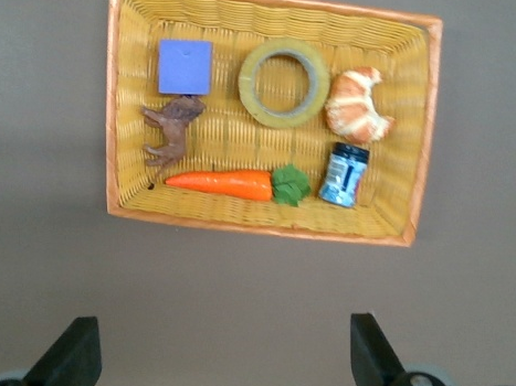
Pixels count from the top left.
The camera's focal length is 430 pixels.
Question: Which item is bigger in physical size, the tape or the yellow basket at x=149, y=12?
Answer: The yellow basket

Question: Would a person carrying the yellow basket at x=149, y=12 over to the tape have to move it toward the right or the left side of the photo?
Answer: Right

